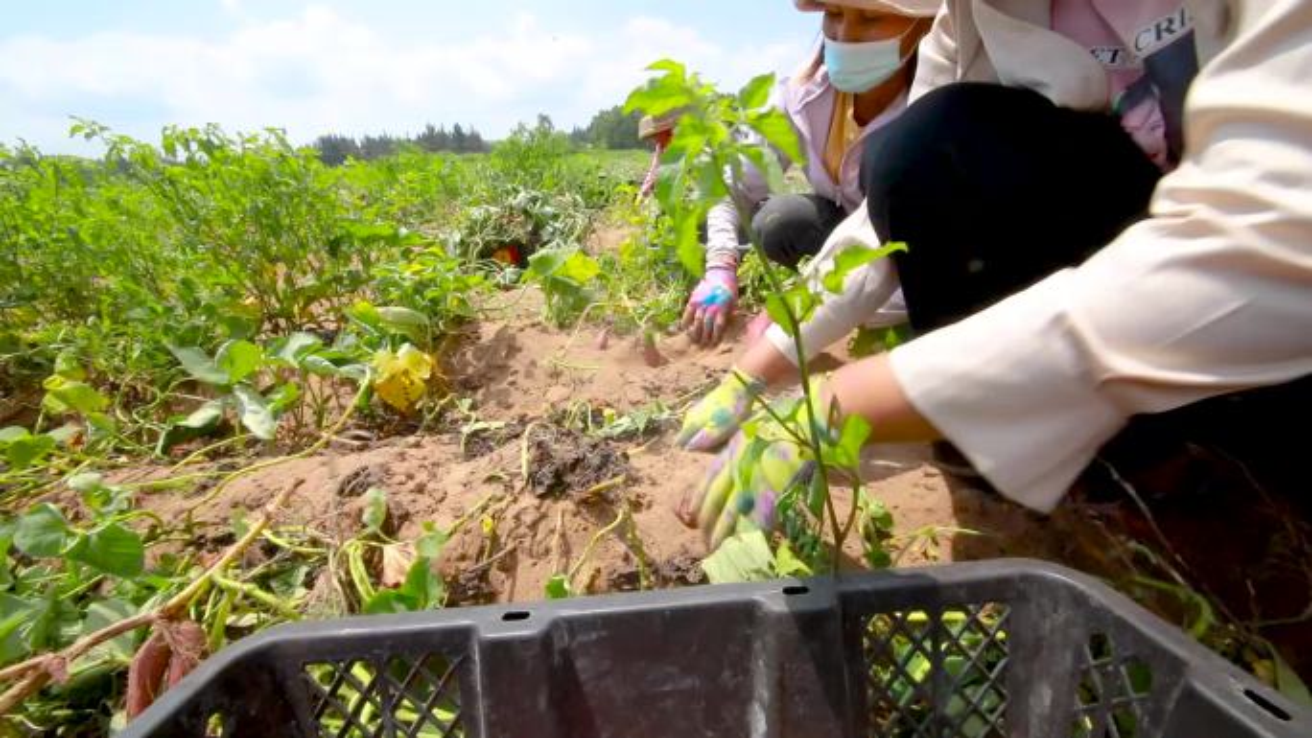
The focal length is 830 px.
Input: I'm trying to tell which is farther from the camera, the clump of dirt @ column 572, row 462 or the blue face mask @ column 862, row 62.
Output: blue face mask
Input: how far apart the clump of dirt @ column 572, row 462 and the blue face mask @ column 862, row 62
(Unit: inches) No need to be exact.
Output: 32
